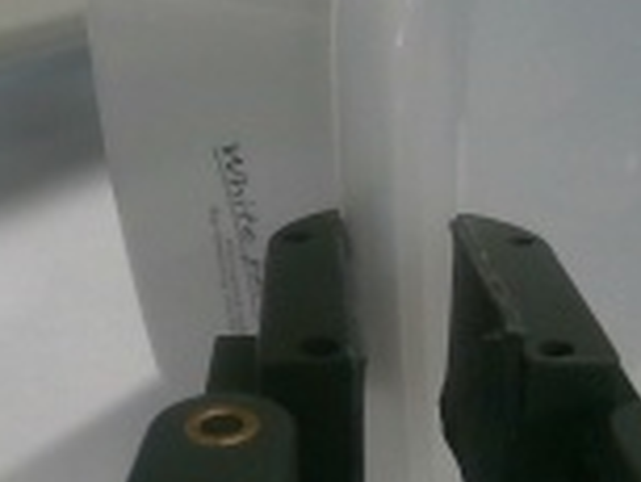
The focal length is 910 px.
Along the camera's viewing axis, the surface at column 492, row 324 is 9 centimeters out.
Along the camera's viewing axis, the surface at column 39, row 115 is 25 centimeters out.
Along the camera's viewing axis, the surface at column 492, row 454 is 9 centimeters out.
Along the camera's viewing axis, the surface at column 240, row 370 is 9 centimeters out.
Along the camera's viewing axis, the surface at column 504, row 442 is 8 centimeters out.
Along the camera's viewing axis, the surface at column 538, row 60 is 14 centimeters out.
